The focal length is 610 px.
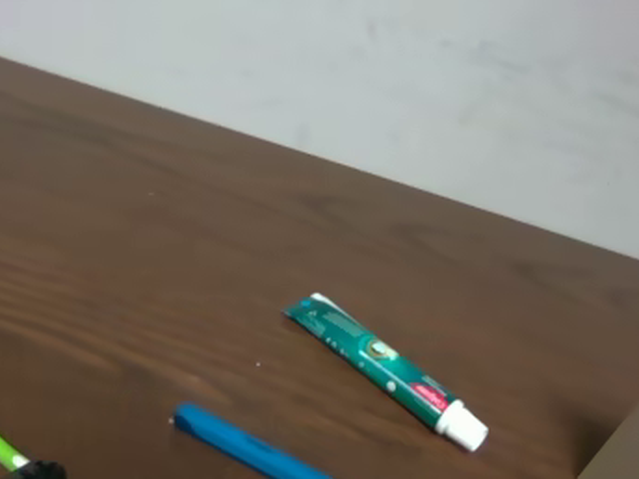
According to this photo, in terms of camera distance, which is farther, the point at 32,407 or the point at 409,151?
the point at 409,151

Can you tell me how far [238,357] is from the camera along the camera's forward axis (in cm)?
34.9

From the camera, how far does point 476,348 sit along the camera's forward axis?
41.7cm

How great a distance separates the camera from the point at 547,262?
56.2 centimetres

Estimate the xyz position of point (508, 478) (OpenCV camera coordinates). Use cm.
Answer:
(10.5, 13.3, 32.3)

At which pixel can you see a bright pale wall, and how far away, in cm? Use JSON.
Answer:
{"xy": [487, 52], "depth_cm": 55.0}

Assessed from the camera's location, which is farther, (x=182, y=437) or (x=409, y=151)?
(x=409, y=151)

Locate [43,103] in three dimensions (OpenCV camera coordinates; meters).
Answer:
(-0.247, -0.122, 0.558)

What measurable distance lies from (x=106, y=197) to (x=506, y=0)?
0.37 meters

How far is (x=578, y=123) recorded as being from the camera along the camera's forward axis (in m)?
0.57

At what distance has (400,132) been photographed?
23.56 inches

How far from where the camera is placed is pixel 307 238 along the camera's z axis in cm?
48.2

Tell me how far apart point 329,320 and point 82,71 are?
0.40 metres

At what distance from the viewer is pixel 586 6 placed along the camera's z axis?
520 mm

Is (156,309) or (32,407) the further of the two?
(156,309)

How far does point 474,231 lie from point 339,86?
0.622ft

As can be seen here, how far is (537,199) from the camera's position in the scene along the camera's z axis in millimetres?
612

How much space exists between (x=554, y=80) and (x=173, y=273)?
1.265 feet
